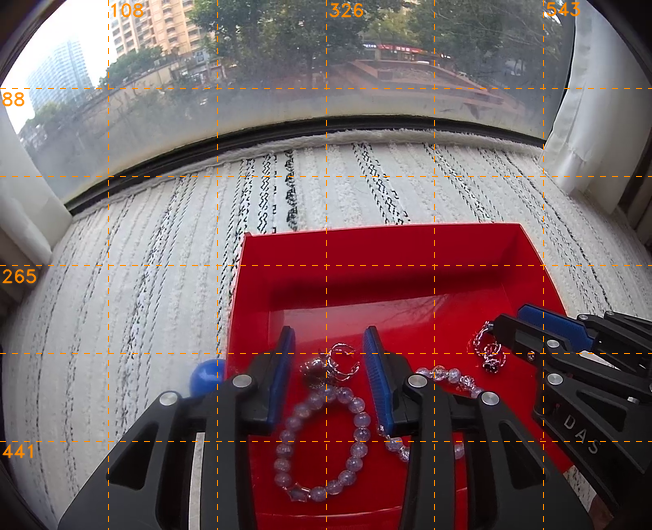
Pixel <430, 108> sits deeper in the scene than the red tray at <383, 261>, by 140 mm.
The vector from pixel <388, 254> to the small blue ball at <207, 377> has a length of 134 mm.
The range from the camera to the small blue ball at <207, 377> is 107 mm.
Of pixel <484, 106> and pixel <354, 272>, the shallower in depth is pixel <354, 272>.
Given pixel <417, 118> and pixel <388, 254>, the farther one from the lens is pixel <417, 118>.
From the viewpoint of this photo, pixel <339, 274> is 178 mm away.
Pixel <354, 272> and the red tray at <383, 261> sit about 22 mm from each other.
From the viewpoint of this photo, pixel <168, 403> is 61 mm away.
